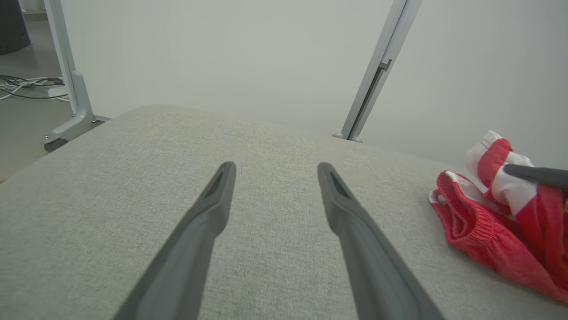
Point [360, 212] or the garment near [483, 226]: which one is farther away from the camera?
garment near [483, 226]
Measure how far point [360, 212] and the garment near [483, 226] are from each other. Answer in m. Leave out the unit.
0.218
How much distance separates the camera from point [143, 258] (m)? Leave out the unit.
0.180
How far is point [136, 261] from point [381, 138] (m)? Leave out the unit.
0.767
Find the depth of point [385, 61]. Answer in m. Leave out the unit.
0.635
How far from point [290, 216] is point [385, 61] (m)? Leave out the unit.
0.599
